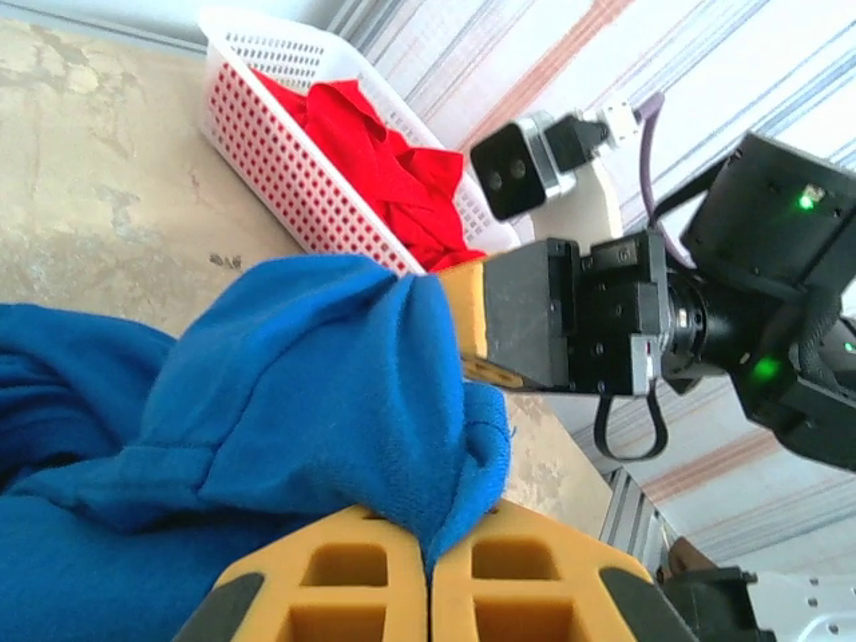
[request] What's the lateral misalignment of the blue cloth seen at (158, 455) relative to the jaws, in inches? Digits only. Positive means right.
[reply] -2.4
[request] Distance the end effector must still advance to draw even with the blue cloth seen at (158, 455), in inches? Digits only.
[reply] 0.9
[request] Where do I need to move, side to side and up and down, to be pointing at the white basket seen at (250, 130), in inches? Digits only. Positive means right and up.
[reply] (-6.2, 0.7)
